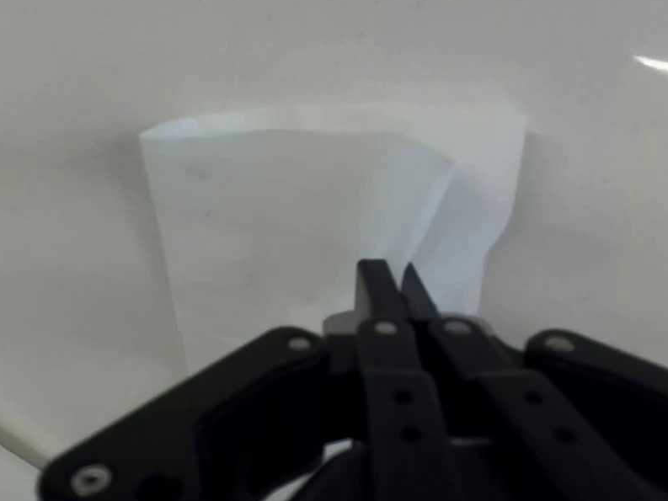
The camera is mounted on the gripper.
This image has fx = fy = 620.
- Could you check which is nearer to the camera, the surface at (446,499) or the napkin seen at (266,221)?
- The surface at (446,499)
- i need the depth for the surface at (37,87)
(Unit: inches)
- 7.7 inches
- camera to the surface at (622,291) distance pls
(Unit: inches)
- 8.7 inches
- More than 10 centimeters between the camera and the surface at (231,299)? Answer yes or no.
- Yes
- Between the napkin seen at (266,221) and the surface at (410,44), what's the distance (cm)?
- 7.5 centimeters
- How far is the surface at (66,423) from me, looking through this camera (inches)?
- 10.6 inches
